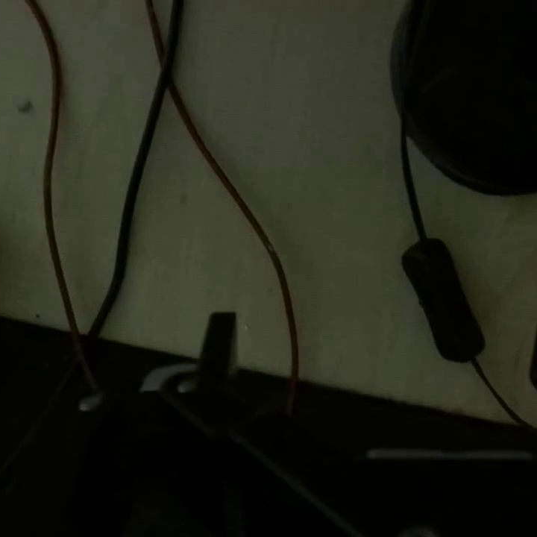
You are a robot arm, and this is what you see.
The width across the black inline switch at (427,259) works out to 1.9 cm.
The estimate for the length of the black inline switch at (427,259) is 6.0 cm.
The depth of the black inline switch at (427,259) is 24.7 cm.
